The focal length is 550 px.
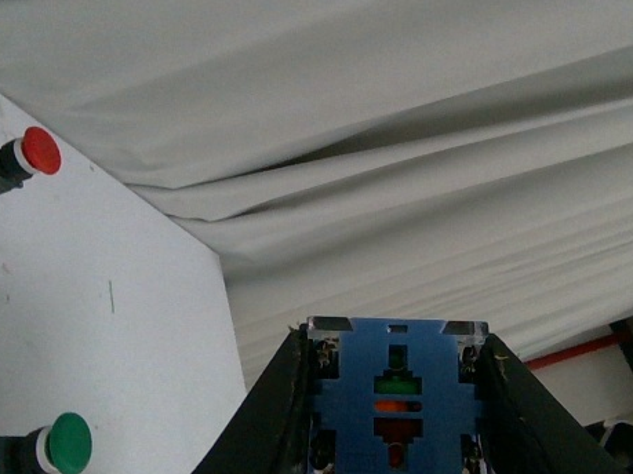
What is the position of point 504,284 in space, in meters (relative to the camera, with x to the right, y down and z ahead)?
(0.463, 0.117, 1.346)

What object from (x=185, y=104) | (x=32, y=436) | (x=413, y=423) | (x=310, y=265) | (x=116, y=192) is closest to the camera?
(x=413, y=423)

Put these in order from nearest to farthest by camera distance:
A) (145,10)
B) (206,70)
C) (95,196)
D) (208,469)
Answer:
(208,469) → (145,10) → (206,70) → (95,196)

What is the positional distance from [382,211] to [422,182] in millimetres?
133

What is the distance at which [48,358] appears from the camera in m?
0.470

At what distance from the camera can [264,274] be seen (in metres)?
1.016

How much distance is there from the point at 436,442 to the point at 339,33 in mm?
468

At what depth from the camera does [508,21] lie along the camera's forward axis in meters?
0.526

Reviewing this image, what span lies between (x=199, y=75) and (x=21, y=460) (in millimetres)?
344

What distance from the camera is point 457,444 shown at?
88 mm

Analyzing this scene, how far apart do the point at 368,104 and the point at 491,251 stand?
592mm

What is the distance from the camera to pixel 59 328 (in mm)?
495

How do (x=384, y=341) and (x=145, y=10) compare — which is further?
(x=145, y=10)

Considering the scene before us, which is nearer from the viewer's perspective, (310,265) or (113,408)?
(113,408)

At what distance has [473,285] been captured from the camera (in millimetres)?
1287

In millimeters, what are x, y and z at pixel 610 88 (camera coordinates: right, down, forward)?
(370, -187, 671)

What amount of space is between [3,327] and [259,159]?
34.2 centimetres

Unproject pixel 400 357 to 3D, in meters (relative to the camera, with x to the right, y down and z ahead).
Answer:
(0.014, 0.020, 0.094)

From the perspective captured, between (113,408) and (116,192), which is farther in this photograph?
(116,192)

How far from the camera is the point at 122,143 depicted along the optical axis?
0.601 meters

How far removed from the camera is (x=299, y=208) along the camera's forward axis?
0.810 metres

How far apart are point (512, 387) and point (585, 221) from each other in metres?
1.092

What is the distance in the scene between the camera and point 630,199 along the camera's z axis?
0.998 metres
